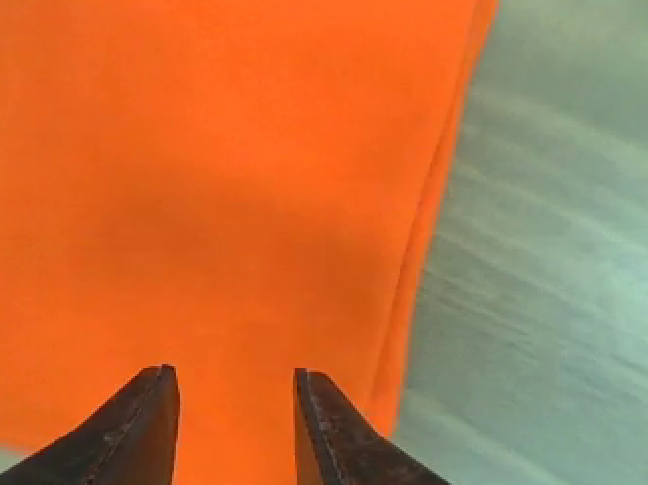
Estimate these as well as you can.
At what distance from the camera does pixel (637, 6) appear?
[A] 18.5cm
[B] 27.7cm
A
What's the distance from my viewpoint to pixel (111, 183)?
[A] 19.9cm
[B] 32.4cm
A
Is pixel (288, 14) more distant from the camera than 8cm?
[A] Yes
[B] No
A
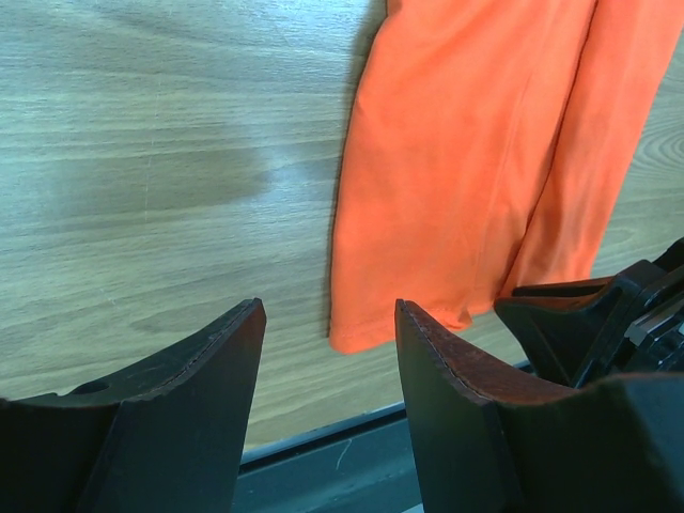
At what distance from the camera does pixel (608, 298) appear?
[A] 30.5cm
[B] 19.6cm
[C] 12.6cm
B
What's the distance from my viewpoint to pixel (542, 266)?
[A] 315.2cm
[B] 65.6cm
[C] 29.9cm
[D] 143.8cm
C
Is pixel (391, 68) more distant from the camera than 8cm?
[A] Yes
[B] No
A
